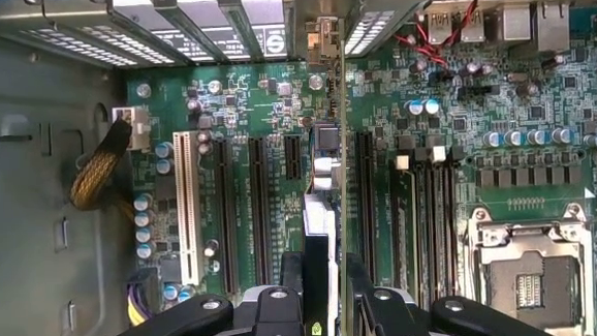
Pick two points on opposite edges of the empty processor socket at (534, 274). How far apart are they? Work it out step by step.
Actual size ≈ 7.2 cm
Opposite edges: (472, 270), (591, 278)
Size in pixels = √((591 − 472)² + (278 − 270)²) = 119 px
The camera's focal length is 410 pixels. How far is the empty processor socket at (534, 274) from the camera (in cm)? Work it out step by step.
Distance = focal length × actual size / size in pixels = 410 × 7.2 / 119 = 24.8 cm
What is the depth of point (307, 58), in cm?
22.4
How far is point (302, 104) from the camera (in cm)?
23.6
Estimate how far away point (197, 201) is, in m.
0.233
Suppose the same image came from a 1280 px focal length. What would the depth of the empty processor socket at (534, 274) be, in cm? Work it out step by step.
Distance = focal length × actual size / size in pixels = 1280 × 7.2 / 119 = 77.4 cm
